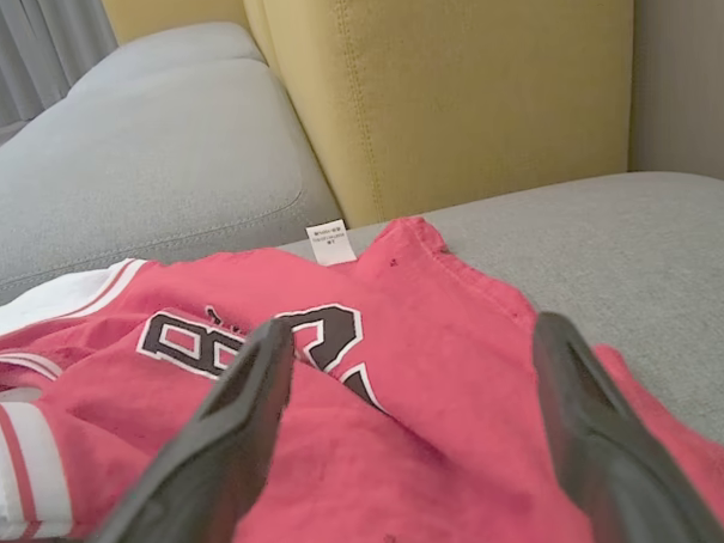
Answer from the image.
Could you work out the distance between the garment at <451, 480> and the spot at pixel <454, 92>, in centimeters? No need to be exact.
Approximately 41 centimeters

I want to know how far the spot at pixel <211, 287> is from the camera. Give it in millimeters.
Approximately 343 millimeters

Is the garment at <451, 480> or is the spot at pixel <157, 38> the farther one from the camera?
The spot at pixel <157, 38>

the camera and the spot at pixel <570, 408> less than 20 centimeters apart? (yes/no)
Yes

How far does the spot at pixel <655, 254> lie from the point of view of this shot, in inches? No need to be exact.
Approximately 13 inches

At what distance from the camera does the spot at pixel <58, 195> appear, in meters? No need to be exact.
Approximately 0.71 meters

